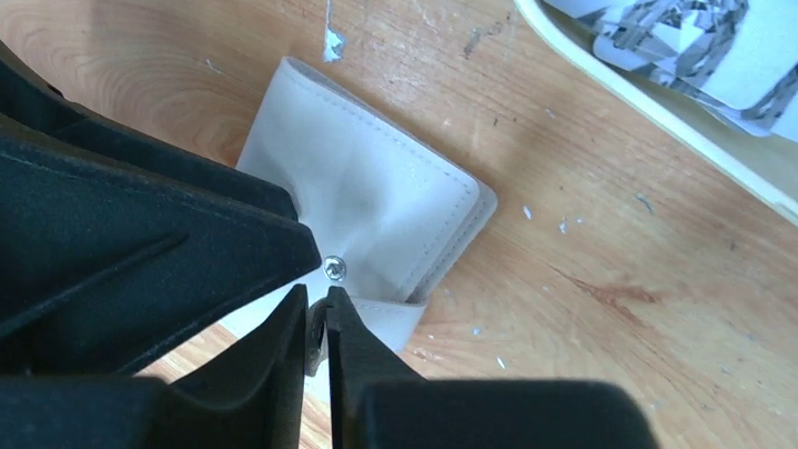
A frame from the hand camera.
1. Determine the axial distance between the fingertips and the card holder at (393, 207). Give it in m. A rough figure will do.
0.02 m
2. Align with the card holder: left or right?
Right
